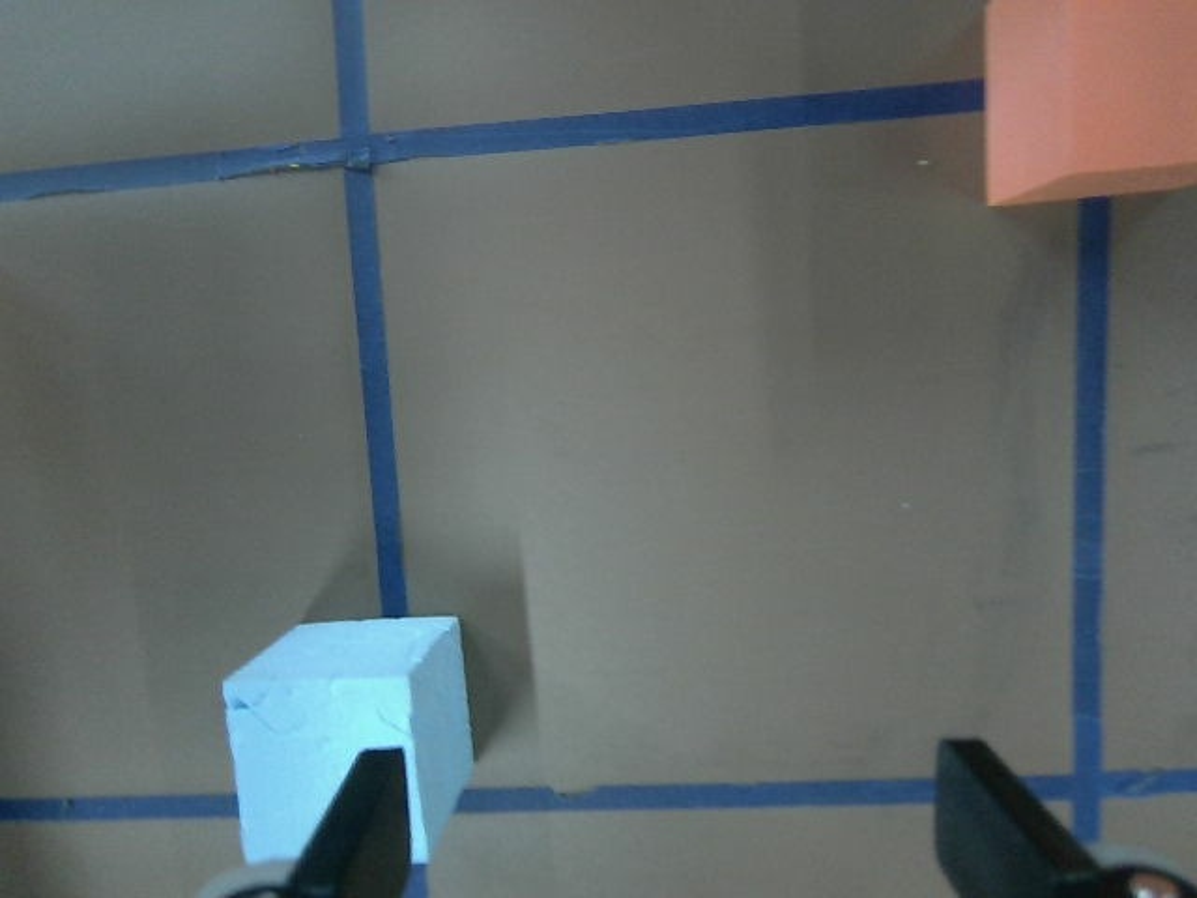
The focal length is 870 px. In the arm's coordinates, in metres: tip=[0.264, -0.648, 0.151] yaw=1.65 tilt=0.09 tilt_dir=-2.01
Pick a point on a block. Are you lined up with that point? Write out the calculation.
Block: at (343, 687)
Where the gripper would land: (671, 588)
Error right in the image ≈ -0.098 m
Error up in the image ≈ -0.016 m
Image right, in the arm's axes = (cos(yaw), sin(yaw)) = (cos(1.65), sin(1.65)) = (-0.079, 0.997)
Image up, in the arm's axes = (-sin(yaw), cos(yaw)) = (-0.997, -0.079)
Move = error right * image right + error up * image up = -0.098 * (-0.079, 0.997) + (-0.016) * (-0.997, -0.079) = (0.024, -0.096) m
Target = tip + move = (0.264, -0.648) + (0.024, -0.096) = (0.288, -0.744) m
Length of the move = sqrt(0.024^2 + (-0.096)^2) = 0.099 m
Lined up (within 0.02 m)? 0.099 >= 0.02, so no
